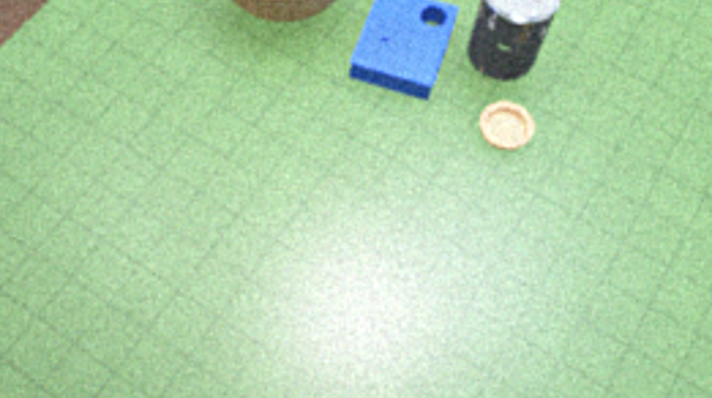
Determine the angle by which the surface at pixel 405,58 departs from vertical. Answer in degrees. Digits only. 90
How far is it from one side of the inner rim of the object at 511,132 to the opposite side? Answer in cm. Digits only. 4.3
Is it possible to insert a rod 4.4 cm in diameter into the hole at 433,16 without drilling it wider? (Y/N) N
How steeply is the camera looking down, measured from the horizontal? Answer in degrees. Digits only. 64
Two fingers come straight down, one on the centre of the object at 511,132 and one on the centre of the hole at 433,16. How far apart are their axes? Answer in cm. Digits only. 14.2
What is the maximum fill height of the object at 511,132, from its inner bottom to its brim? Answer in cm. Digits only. 1.0
